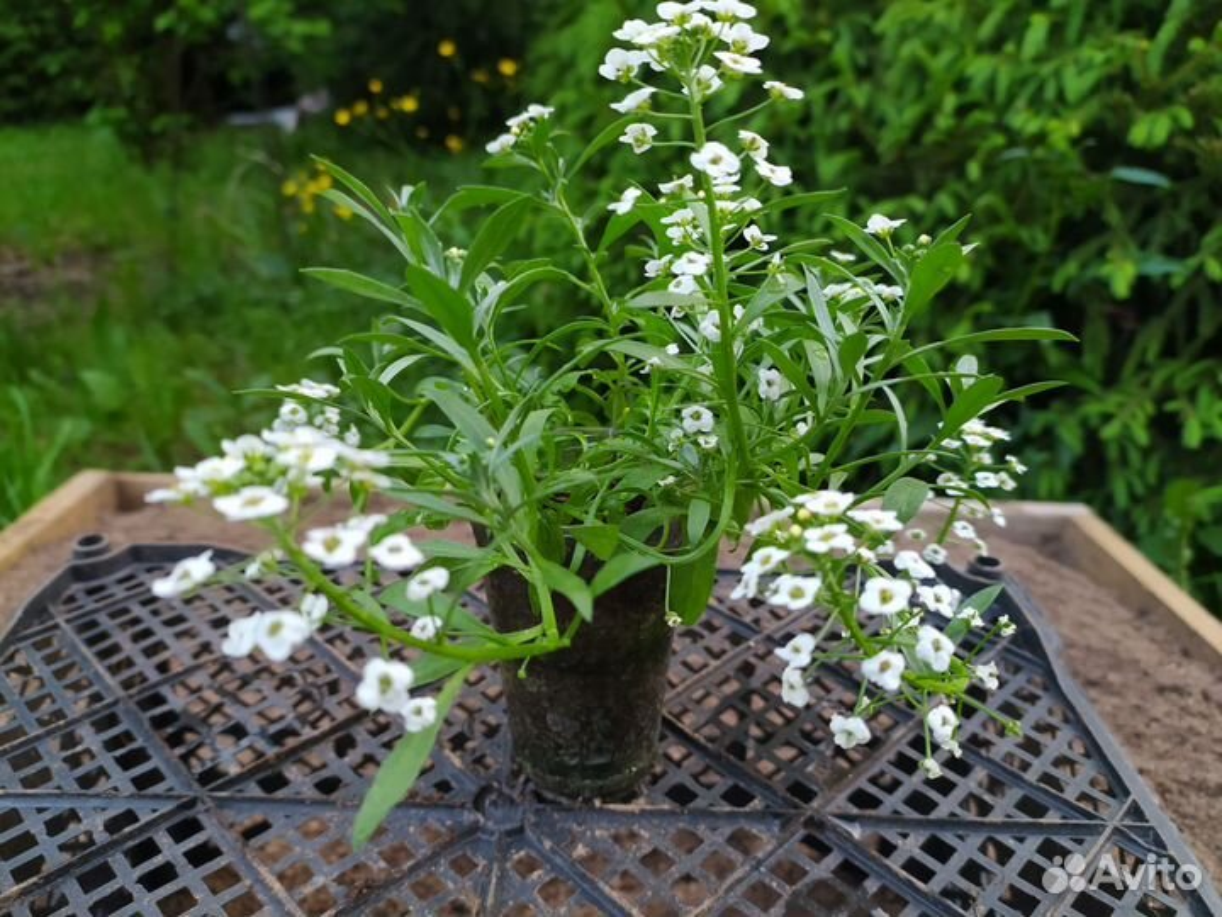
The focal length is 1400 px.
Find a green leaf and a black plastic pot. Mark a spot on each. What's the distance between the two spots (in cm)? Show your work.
Green leaf: at (403, 766), depth ≈ 33.3 cm
Black plastic pot: at (588, 688), depth ≈ 44.3 cm
Offset across the image ≈ 4.2 cm
Depth offset = 44.3 - 33.3 = 11.0 cm
Distance = √(offset across the image² + depth offset²) = √(4.2² + 11.0²) = 11.8 cm
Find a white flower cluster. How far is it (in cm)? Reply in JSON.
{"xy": [336, 545], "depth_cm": 30.0}
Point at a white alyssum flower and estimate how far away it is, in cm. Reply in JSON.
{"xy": [252, 503], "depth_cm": 29.7}
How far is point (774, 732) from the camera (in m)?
0.503
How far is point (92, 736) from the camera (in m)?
0.487
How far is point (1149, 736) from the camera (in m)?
0.560
